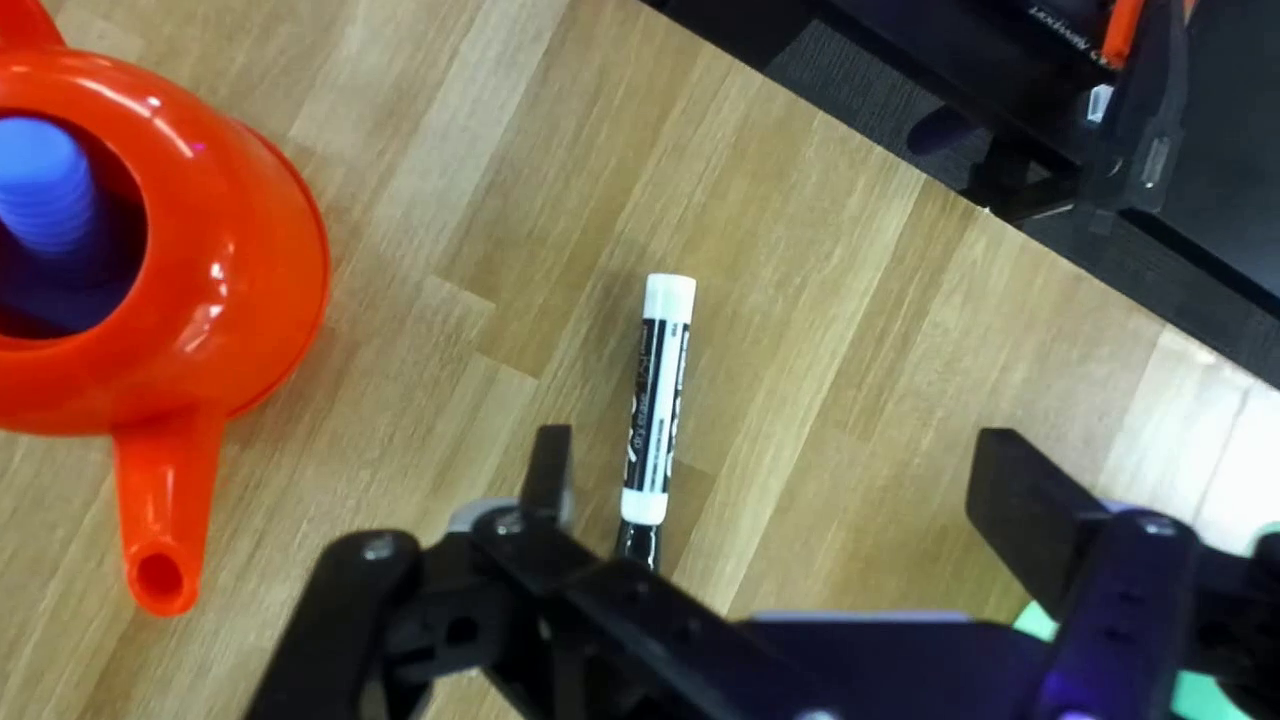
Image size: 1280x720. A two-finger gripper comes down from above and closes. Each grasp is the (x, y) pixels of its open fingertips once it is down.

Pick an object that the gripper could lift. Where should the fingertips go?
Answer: [[600, 404], [697, 415]]

